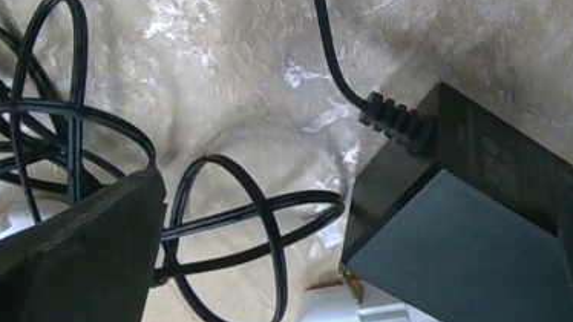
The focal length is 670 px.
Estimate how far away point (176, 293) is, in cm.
21.5
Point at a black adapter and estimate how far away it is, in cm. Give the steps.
Position in the image: (452, 243)
Endpoints: (443, 321), (538, 144)
Apparent span = √((538 - 443)² + (321 - 144)²) = 201 px
True span ≈ 5.0 cm
Depth = focal length × true span / apparent span = 670 × 5.0 / 201 = 16.7 cm
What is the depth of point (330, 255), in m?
0.20
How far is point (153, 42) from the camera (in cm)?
16.6
